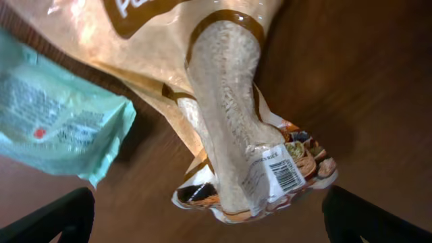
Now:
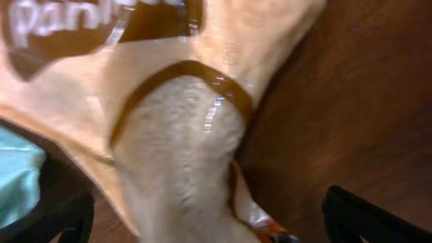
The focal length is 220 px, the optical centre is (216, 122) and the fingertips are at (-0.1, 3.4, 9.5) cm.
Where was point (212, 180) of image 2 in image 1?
[244, 91]
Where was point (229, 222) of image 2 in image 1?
[258, 124]
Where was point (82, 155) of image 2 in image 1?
[149, 97]
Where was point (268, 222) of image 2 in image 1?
[286, 124]
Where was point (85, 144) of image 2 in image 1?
[160, 79]
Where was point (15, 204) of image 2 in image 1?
[118, 130]
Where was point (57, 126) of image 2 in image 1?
[141, 69]
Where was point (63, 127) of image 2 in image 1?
[145, 69]
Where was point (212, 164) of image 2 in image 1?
[242, 79]
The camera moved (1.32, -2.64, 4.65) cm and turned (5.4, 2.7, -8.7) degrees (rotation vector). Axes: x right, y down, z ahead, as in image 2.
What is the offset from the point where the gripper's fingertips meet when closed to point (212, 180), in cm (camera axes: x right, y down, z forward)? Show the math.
In image 1: (244, 91)
Lens distortion: small
Without the rotation = (244, 91) rotated by (-5.4, -2.7, 8.7) degrees = (236, 116)
Disparity in y = 116 - 180 = -64 px
Pixels from centre = 116 - 122 = -6 px
Depth = (focal length × move down - pixels from centre × move ahead) / disparity = (220 × (-2.64) - (-6) × 4.65) / (-64) = (-580.8 - (-27.9)) / (-64) = -552.9 / (-64) = 8.6 cm
Right of the camera = (x - centre x) × depth / focal length = (212 - 216) × 8.6 / 220 = -0.2 cm
Down from the camera = (y - centre y) × depth / focal length = (180 - 122) × 8.6 / 220 = 2.3 cm
From the fingertips = (right, down, depth) - fingertips = (-0.2, 2.3, 8.6) - (-0.1, 3.4, 9.5) = (-0.1, -1.1, -0.9) cm
Between the fingers? maybe
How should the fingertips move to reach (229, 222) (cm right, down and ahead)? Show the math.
In image 1: (258, 124)
Lens distortion: small
Without the rotation = (258, 124) rotated by (-5.4, -2.7, 8.7) degrees = (245, 150)
Disparity in y = 150 - 222 = -72 px
Pixels from centre = 150 - 122 = 28 px
Depth = (focal length × move down - pixels from centre × move ahead) / disparity = (220 × (-2.64) - 28 × 4.65) / (-72) = (-580.8 - 130.2) / (-72) = -711 / (-72) = 9.9 cm
Right of the camera = (x - centre x) × depth / focal length = (229 - 216) × 9.9 / 220 = 0.6 cm
Down from the camera = (y - centre y) × depth / focal length = (222 - 122) × 9.9 / 220 = 4.5 cm
From the fingertips = (right, down, depth) - fingertips = (0.6, 4.5, 9.9) - (-0.1, 3.4, 9.5) = (0.7, 1.1, 0.4) cm
Between the fingers? maybe
